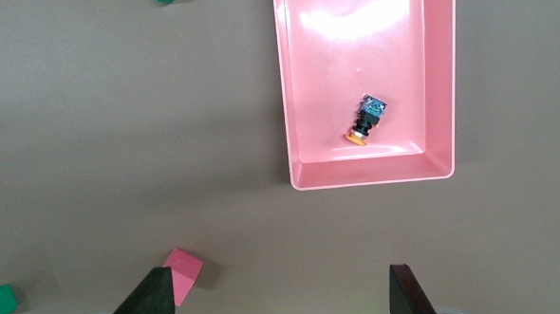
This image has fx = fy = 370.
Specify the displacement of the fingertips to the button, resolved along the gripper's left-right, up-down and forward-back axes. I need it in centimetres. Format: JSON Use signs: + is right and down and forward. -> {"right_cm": 11.2, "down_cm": -3.6, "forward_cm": 42.9}
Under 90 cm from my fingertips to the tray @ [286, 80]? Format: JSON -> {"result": true}
